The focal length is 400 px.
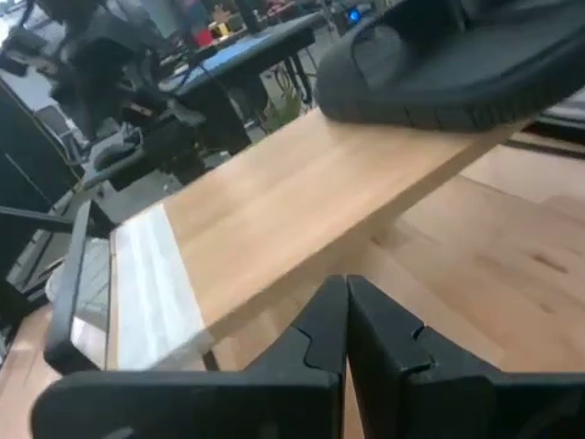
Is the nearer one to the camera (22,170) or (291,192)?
(291,192)

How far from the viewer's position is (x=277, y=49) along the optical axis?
107.2cm

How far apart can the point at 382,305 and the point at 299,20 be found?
119.9 cm

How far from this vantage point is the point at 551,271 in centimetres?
29.0

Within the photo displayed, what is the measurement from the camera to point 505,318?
10.91 inches

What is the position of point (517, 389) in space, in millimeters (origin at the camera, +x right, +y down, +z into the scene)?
(20, 15, 34)

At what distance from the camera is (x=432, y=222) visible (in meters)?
0.398

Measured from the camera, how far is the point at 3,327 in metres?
0.628

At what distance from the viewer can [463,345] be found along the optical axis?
0.275 m

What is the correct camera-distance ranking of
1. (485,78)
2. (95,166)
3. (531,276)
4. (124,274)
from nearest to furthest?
(485,78) → (124,274) → (531,276) → (95,166)

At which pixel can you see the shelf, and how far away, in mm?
(280, 209), 238 mm

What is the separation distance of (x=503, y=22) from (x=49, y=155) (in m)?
5.118

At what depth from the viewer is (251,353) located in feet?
1.179

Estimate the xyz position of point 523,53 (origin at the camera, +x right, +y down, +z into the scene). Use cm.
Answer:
(12.1, -8.7, 20.1)

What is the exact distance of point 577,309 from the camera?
25.9 cm

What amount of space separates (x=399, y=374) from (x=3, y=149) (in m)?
4.869

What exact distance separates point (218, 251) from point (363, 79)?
0.490 feet
